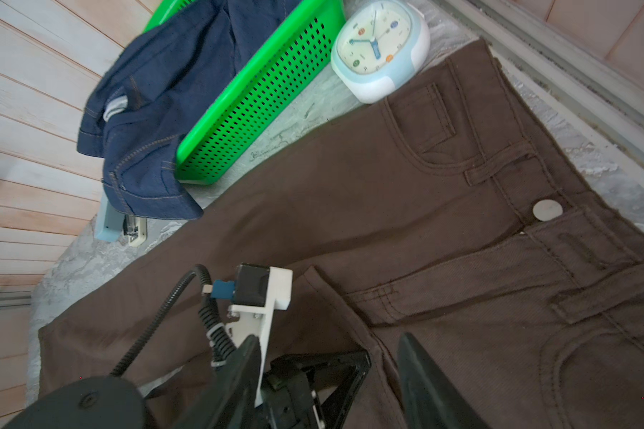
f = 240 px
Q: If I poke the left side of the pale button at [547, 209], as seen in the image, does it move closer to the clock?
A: No
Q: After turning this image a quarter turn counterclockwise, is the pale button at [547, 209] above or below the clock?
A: Above
